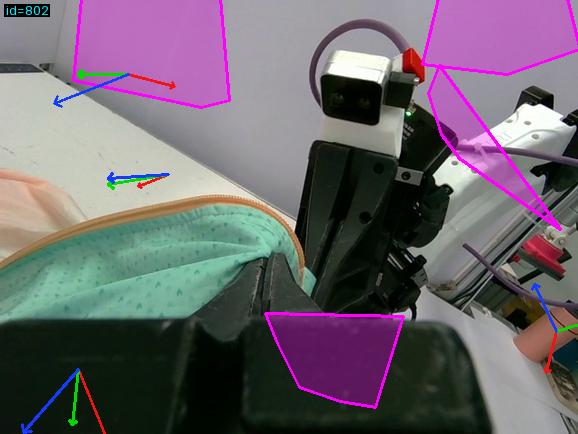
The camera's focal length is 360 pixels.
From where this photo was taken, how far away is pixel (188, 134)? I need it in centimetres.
78.5 cm
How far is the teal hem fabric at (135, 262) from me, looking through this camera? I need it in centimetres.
15.5 cm
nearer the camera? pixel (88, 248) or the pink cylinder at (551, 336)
pixel (88, 248)
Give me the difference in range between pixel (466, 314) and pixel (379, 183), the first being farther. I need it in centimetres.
57.1 cm
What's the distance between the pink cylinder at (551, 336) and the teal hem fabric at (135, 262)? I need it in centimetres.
90.8 cm
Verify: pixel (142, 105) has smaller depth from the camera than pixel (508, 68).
no
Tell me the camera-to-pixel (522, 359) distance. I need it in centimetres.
75.8 cm
